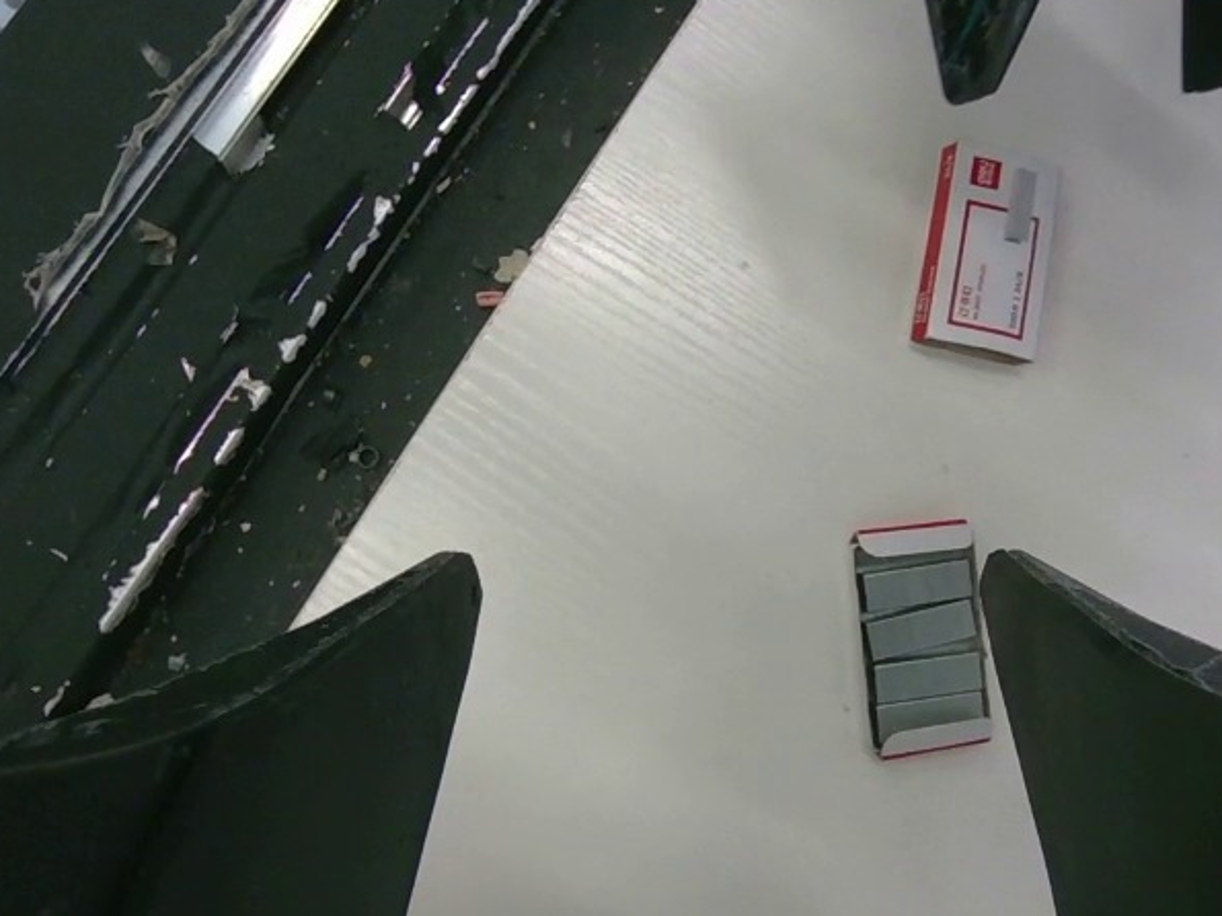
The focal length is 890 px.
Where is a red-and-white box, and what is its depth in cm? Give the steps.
Location: (986, 259)
Opposite edges: (972, 349), (1004, 154)
Size in the image = √((1004 − 972)² + (349 − 154)²) = 198 px
True size ≈ 6.7 cm
Depth = focal length × true size ÷ size in the image = 890 × 6.7 ÷ 198 = 30.1 cm
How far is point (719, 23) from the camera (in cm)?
29.3
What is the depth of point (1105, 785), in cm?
10.2
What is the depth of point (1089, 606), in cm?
11.3
